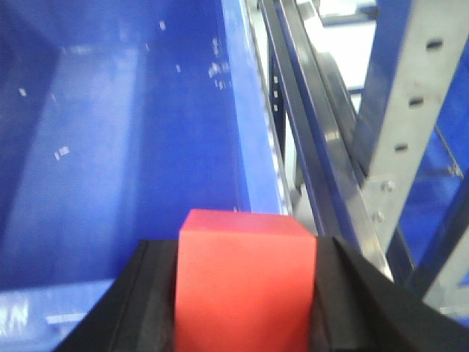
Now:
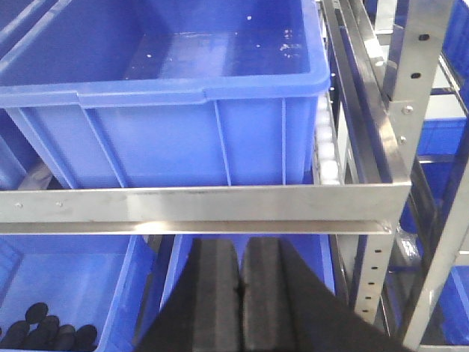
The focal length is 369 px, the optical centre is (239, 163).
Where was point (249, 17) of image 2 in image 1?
[163, 26]
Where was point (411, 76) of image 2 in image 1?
[395, 149]
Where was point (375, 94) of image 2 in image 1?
[342, 159]
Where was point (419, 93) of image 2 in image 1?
[404, 168]
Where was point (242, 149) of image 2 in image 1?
hidden
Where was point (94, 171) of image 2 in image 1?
out of view
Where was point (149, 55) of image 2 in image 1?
[22, 91]
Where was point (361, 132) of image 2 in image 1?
[325, 206]
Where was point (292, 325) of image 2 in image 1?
on the gripper
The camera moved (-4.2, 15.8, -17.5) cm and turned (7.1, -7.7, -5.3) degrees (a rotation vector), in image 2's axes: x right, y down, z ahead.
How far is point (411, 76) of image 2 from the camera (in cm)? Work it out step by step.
Same point in image 1: (395, 149)
Lens distortion: small
Corrected for the turn = (395, 149) rotated by (-7.1, 7.7, 5.3) degrees = (457, 213)
Disparity in y = 213 - 76 = 137 px
Pixels from centre = 213 - 163 = 50 px
Depth = (focal length × move down - pixels from centre × move ahead) / disparity = (369 × 15.8 - 50 × (-17.5)) / 137 = (5830.2 - (-875)) / 137 = 6705.2 / 137 = 48.9 cm
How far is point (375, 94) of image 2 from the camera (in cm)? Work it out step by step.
Same point in image 1: (342, 159)
Lens distortion: small
Corrected for the turn = (342, 159) rotated by (-7.1, 7.7, 5.3) degrees = (397, 218)
Disparity in y = 218 - 94 = 124 px
Pixels from centre = 218 - 163 = 55 px
Depth = (focal length × move down - pixels from centre × move ahead) / disparity = (369 × 15.8 - 55 × (-17.5)) / 124 = (5830.2 - (-962.5)) / 124 = 6792.7 / 124 = 54.8 cm
